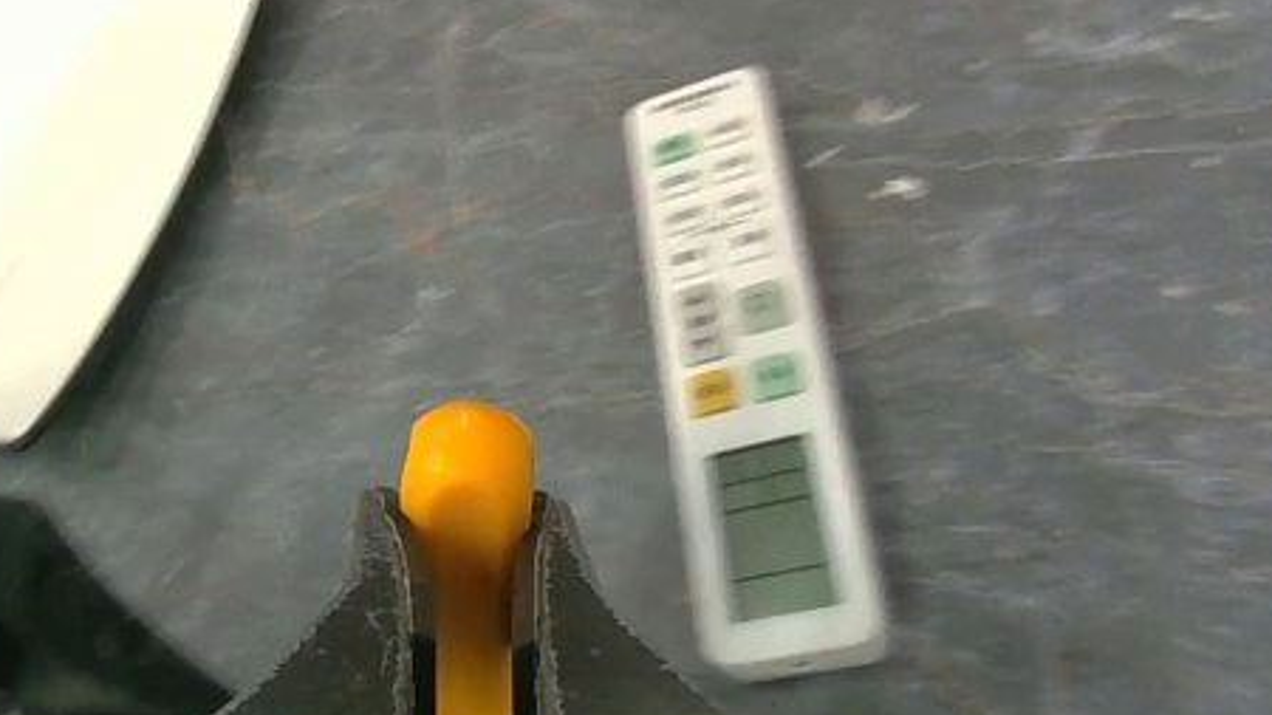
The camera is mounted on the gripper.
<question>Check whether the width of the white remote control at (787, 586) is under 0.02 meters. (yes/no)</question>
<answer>No</answer>
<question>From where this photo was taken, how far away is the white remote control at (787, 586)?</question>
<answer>About 0.220 meters</answer>
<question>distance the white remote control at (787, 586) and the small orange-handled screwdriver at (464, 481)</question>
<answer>About 0.119 meters</answer>
